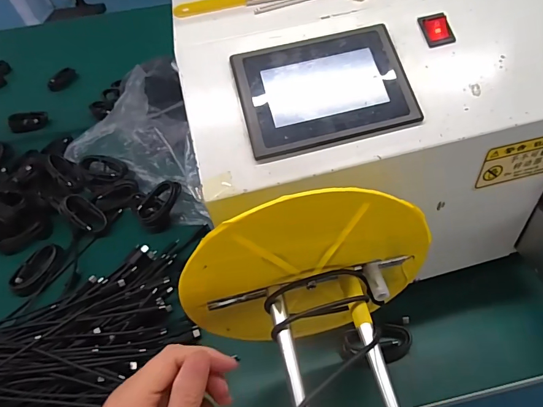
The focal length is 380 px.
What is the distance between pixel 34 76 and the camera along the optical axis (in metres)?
0.943

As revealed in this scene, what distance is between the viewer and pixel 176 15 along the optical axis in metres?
0.380

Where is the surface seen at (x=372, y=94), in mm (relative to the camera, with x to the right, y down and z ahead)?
(84, -90, 304)

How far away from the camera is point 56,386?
1.378ft

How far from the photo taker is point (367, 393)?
430 millimetres

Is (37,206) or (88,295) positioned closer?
(88,295)

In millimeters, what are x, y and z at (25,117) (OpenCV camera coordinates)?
(-483, -172, 787)

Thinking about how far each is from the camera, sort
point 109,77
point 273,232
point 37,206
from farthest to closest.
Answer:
point 109,77 > point 37,206 > point 273,232

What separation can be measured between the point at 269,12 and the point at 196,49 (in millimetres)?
82

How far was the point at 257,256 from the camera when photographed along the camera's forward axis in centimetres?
27.6

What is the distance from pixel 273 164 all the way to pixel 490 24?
236mm

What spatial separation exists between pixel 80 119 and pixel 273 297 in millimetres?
725

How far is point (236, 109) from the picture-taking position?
12.26 inches

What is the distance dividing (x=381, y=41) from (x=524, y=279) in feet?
1.063

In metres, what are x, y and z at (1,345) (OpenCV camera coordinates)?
(-0.287, 0.151, 0.437)

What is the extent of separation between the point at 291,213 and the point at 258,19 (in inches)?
8.04

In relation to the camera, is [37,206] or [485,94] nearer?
[485,94]

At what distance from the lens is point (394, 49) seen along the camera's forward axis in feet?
1.041

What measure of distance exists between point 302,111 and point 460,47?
0.154 metres

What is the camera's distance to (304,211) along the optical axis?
0.252m

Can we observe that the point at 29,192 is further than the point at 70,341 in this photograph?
Yes

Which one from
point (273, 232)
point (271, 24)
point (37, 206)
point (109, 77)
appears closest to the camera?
point (273, 232)

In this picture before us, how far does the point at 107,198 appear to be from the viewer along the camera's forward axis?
2.016 ft
